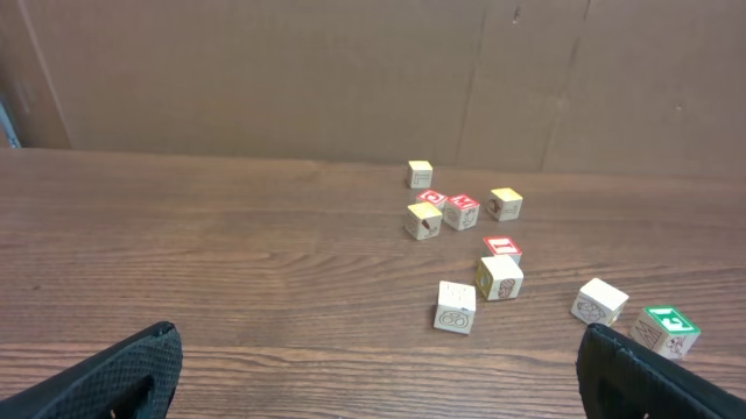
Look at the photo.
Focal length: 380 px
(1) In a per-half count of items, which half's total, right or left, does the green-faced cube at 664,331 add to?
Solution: right
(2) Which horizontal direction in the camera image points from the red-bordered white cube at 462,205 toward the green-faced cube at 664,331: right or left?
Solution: right
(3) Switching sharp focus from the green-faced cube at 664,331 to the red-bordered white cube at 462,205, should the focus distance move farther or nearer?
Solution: farther
